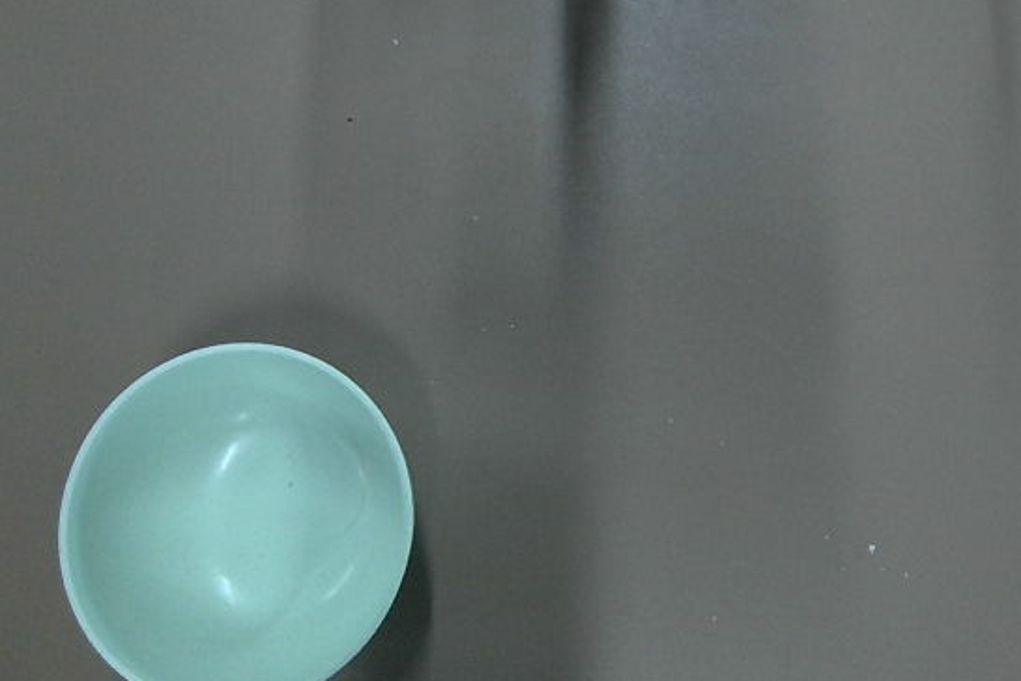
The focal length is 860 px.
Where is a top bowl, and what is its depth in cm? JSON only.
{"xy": [234, 522], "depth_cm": 37.3}
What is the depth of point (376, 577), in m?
0.346
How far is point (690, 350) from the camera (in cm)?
38.7
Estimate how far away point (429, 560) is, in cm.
37.5
